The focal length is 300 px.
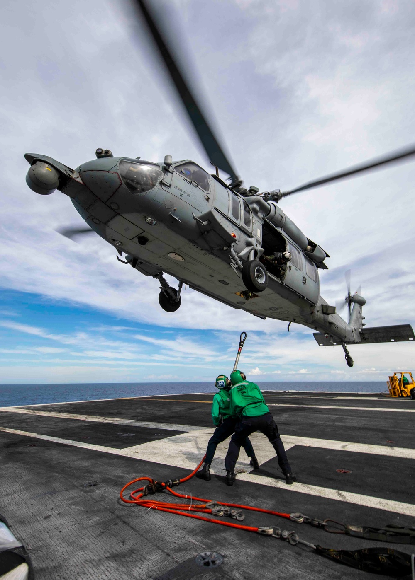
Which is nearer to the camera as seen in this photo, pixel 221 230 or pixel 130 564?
pixel 130 564

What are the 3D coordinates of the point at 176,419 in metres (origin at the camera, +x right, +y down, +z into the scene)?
(-1.14, 4.88, 11.14)

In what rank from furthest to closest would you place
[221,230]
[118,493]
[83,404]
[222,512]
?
[83,404] → [221,230] → [118,493] → [222,512]

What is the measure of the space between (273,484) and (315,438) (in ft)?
11.3

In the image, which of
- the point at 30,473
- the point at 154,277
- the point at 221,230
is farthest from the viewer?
the point at 154,277

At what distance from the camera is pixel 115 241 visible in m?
9.17

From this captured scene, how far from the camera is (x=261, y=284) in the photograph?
9.80 meters

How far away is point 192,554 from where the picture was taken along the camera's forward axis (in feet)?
9.18

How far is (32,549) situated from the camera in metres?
2.96

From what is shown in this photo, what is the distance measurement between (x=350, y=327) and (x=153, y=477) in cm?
1734

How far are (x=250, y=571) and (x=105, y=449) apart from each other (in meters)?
5.47

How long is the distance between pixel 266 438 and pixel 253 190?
334 inches

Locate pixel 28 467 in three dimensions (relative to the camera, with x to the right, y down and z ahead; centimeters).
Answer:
(-349, 347, 578)

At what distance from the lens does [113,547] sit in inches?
117

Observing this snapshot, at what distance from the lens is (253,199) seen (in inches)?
428

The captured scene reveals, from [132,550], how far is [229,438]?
18.9 feet

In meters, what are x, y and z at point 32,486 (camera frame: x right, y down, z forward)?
(-2.80, 3.16, 4.77)

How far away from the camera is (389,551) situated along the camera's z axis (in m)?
2.40

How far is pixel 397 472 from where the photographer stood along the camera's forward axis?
495 centimetres

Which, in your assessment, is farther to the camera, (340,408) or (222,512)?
(340,408)

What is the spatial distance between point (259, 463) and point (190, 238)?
238 inches

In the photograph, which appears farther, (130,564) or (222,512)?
(222,512)

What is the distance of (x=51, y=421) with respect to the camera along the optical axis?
11.7 meters
